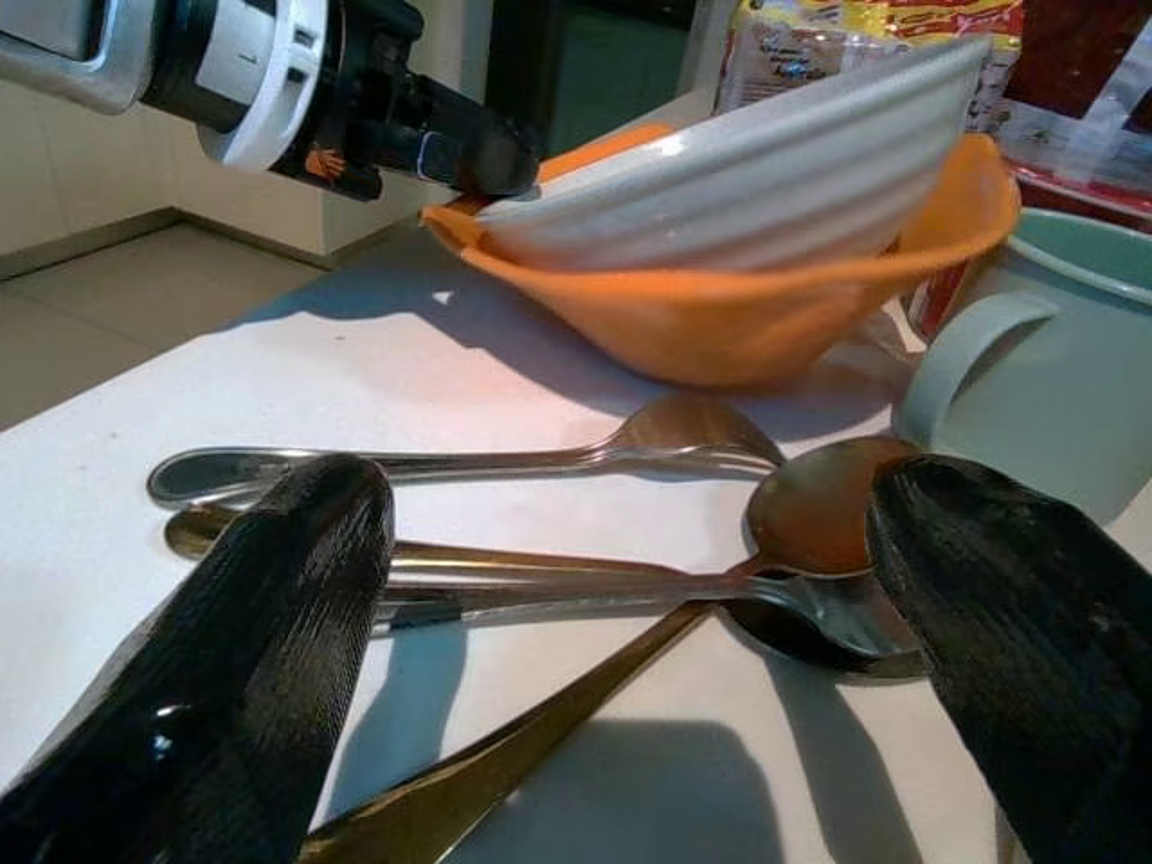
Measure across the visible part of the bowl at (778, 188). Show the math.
True span ≈ 11.6 cm
Opposite edges: (544, 267), (959, 129)
Span in the image = √((959 − 544)² + (267 − 129)²) = 437 px
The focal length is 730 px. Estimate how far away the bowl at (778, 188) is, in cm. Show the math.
Depth = focal length × true span ÷ span in the image = 730 × 11.6 ÷ 437 = 19.4 cm
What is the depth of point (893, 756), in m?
0.14
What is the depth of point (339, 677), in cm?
7.9
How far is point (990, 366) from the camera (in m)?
0.21
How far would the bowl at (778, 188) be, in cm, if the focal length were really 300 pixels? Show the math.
Depth = focal length × true span ÷ span in the image = 300 × 11.6 ÷ 437 = 8.0 cm
